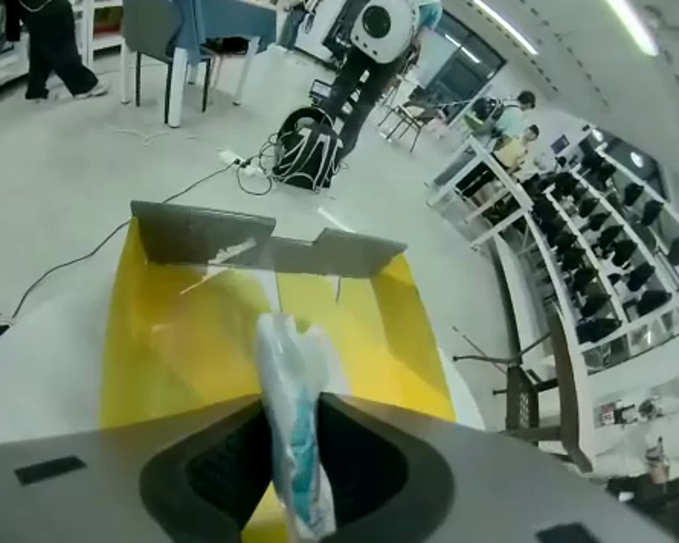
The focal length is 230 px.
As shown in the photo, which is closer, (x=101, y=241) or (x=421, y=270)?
(x=101, y=241)

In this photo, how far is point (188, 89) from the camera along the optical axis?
1318mm

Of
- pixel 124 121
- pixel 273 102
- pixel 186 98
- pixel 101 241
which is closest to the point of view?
pixel 101 241

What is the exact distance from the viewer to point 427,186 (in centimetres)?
262.7

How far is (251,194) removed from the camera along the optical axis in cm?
110.4

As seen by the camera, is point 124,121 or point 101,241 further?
point 124,121

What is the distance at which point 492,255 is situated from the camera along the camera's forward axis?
2746mm

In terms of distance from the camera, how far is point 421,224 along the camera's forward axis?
198.5cm

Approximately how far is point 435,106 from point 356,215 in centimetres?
486.6

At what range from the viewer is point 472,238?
259.8 centimetres

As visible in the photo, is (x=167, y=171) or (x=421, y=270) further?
(x=421, y=270)

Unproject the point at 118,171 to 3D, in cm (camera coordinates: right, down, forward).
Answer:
(-102.2, -50.2, 74.1)

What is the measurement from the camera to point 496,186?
3497 millimetres

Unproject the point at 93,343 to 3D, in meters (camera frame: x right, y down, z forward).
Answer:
(-0.754, 0.223, 0.449)

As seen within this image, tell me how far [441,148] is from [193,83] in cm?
449.8

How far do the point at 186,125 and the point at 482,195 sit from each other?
172.16 inches

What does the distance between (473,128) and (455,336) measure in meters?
2.20

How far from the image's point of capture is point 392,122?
348.5cm

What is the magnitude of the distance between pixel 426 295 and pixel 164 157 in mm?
1750

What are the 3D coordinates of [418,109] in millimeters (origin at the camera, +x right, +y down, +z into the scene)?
(1132, -2181, 2760)

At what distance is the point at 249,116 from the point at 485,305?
8.241 ft

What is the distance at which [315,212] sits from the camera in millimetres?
1299

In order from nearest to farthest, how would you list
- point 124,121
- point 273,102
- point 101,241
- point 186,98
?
point 101,241
point 124,121
point 186,98
point 273,102
